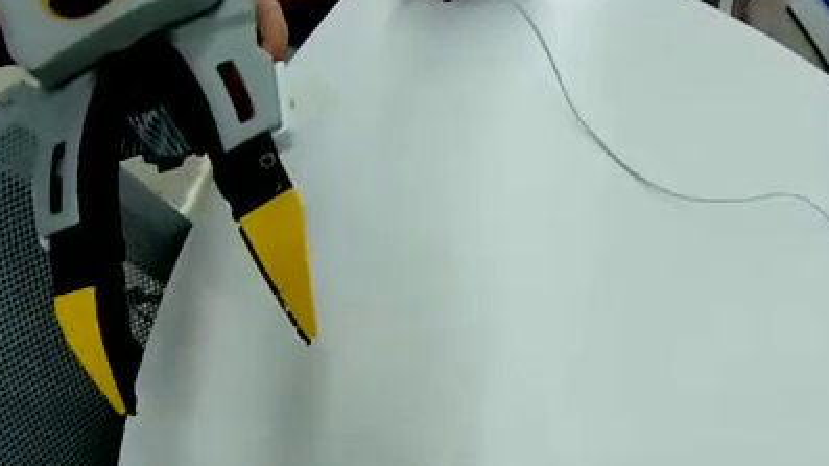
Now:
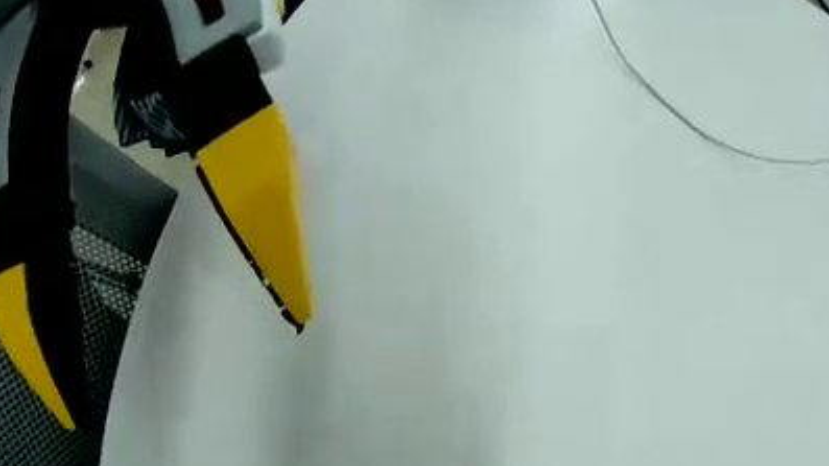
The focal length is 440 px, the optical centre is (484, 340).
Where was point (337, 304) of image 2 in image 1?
[330, 324]
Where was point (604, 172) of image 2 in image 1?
[553, 216]
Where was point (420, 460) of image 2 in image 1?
[396, 451]
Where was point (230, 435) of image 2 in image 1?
[239, 430]
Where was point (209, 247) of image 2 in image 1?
[216, 269]
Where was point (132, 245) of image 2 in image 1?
[154, 267]
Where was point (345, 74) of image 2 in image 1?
[336, 122]
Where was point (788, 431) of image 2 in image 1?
[711, 435]
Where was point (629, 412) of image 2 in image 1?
[566, 415]
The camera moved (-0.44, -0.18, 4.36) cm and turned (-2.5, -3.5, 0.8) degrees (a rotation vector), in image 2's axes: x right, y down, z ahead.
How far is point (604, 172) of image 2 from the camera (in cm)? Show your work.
Match in image 1: (553, 216)
Lens distortion: too large to triangulate
Depth by eye ≈ 20.5 cm
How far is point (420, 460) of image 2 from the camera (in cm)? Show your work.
Match in image 1: (396, 451)
Lens distortion: small
Corrected for the turn = (396, 451) rotated by (2.5, 3.5, -0.8) degrees = (426, 431)
Shift in y = 431 - 460 = -29 px
Pixels from centre = 431 - 340 = 91 px
Depth = (focal length × move down - pixels from centre × move ahead) / shift = (440 × (-0.18) - 91 × 4.36) / (-29) = (-79.2 - 396.76) / (-29) = -475.96 / (-29) = 16.4 cm
